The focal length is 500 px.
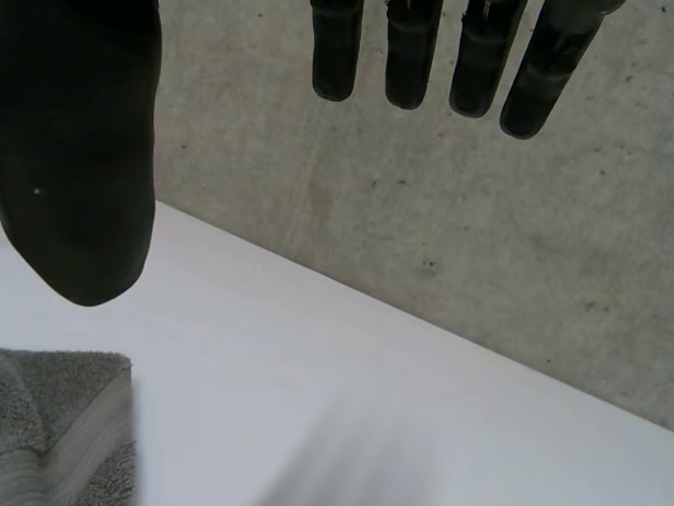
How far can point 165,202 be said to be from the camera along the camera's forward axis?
0.804 m

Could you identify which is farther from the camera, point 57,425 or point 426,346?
point 426,346

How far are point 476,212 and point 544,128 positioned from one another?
0.128m

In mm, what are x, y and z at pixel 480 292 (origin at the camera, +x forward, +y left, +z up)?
(667, -190, -52)

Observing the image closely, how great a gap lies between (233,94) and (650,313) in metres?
0.625

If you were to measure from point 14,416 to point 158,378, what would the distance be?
15.6 centimetres

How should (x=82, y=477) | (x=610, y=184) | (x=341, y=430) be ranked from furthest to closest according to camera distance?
1. (x=610, y=184)
2. (x=341, y=430)
3. (x=82, y=477)

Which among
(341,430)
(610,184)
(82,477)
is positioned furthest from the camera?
(610,184)

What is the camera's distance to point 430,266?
2.240 feet

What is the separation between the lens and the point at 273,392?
45.7 cm

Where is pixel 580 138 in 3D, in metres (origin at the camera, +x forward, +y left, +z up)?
(0.592, -0.289, 0.135)

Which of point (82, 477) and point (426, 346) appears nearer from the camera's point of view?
point (82, 477)

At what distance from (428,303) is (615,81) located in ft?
1.148

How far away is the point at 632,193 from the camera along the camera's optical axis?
0.586 meters

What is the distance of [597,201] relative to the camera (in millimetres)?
600

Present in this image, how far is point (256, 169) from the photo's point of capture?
741 millimetres

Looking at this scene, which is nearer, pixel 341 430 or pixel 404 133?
pixel 341 430

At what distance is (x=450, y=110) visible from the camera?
635 mm

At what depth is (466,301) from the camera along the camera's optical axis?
0.675 meters

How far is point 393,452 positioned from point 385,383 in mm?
101

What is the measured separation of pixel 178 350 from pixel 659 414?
58.0cm

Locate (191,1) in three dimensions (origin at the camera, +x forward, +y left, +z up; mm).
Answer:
(722, 214, 371)

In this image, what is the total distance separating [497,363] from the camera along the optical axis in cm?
64.8
